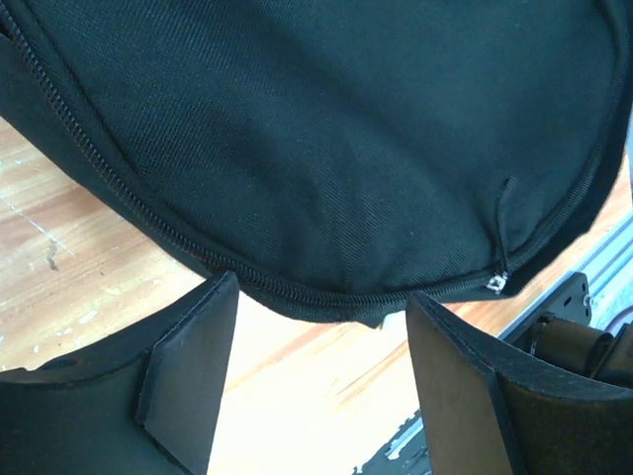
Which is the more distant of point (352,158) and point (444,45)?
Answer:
point (444,45)
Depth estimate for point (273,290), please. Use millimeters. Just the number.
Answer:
156
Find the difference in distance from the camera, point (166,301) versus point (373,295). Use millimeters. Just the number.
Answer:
67
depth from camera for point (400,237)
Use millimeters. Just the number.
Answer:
173
